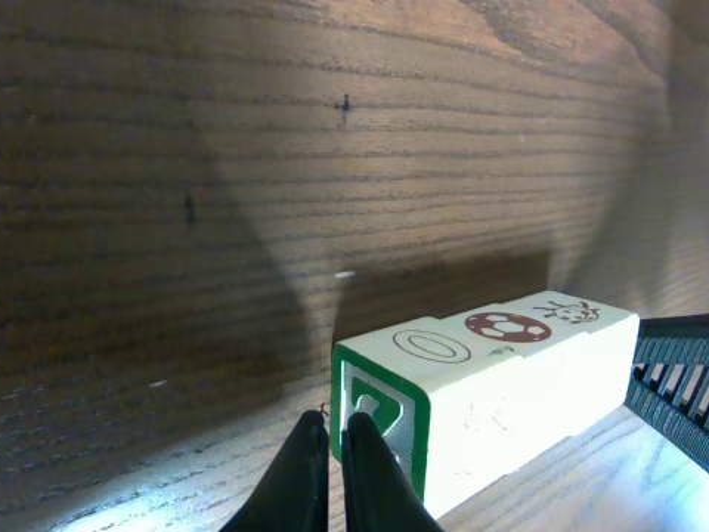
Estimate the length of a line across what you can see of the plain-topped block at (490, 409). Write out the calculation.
Real size ~ 4.0 cm
Edges: (470, 310), (504, 474)
Apparent size = sqrt((504 - 470)**2 + (474 - 310)**2) = 167 px
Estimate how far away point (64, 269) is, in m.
0.073
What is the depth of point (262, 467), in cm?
10.4
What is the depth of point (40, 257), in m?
0.071
